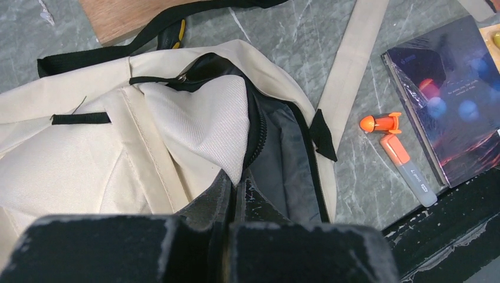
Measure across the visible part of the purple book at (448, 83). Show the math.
Real size ≈ 21.5 cm
Opposite edges: (426, 33), (487, 169)
Apparent size = √((487 − 426)² + (169 − 33)²) = 149 px
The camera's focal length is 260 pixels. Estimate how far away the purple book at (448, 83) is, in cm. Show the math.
Distance = focal length × real size / apparent size = 260 × 21.5 / 149 = 37.5 cm
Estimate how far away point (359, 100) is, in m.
0.38
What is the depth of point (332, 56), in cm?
37.6
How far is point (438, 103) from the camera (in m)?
0.36
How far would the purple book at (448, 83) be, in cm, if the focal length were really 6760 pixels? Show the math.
Distance = focal length × real size / apparent size = 6760 × 21.5 / 149 = 975.4 cm
